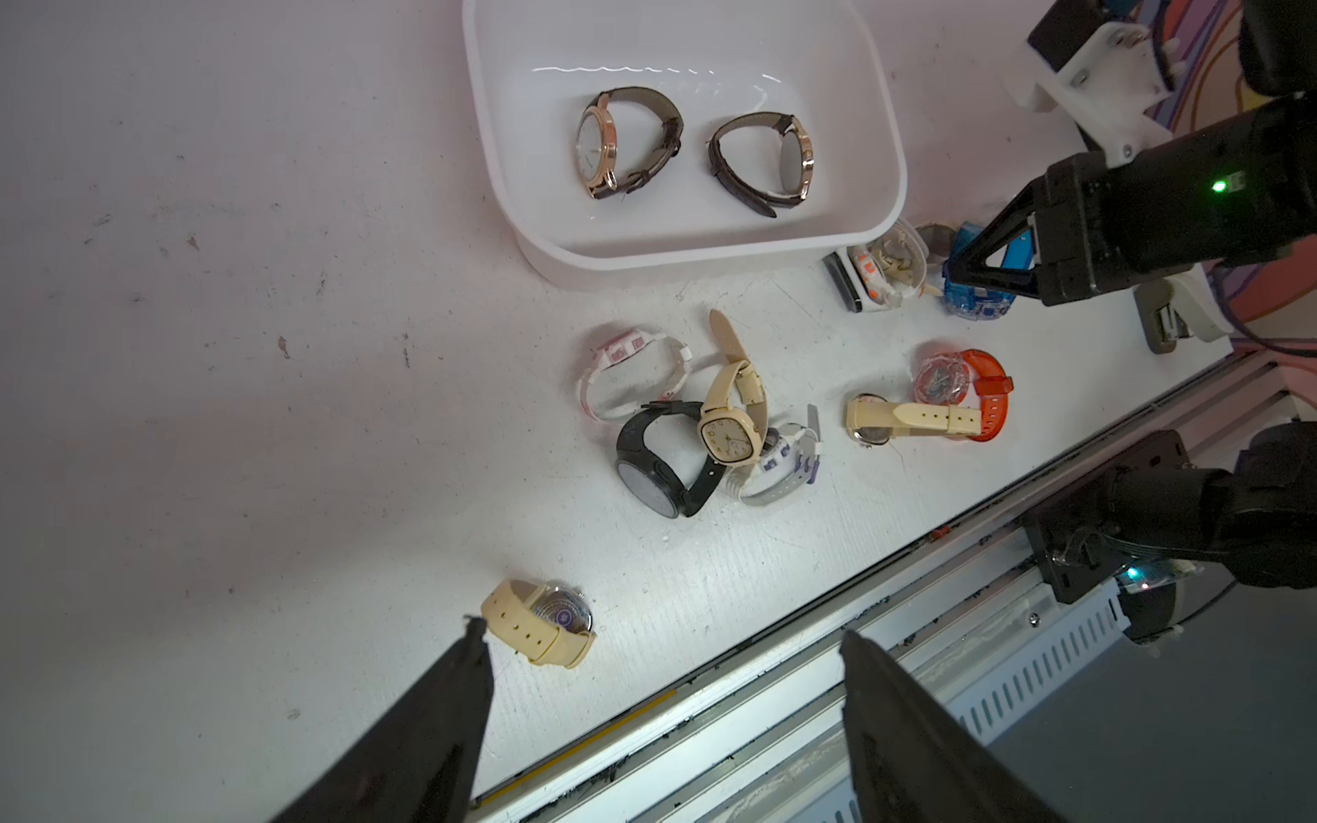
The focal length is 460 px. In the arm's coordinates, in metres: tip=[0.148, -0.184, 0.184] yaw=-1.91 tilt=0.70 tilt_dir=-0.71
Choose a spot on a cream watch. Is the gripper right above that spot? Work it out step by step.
Cream watch: at (541, 631)
Where the gripper would land: (570, 554)
Offset right in the picture ≈ -0.017 m
Offset up in the picture ≈ -0.020 m
Picture right, in the arm's axes = (cos(yaw), sin(yaw)) = (cos(-1.91), sin(-1.91)) = (-0.333, -0.943)
Picture up, in the arm's axes = (-sin(yaw), cos(yaw)) = (0.943, -0.333)
Move = offset right × picture right + offset up × picture up = -0.017 × (-0.333, -0.943) + (-0.020) × (0.943, -0.333) = (-0.013, 0.023) m
New position = tip + move = (0.148, -0.184) + (-0.013, 0.023) = (0.135, -0.161) m
Length of the move = √((-0.013)² + 0.023²) = 0.026 m
Lined up (within 0.02 m)? 0.026 ≥ 0.02, so no
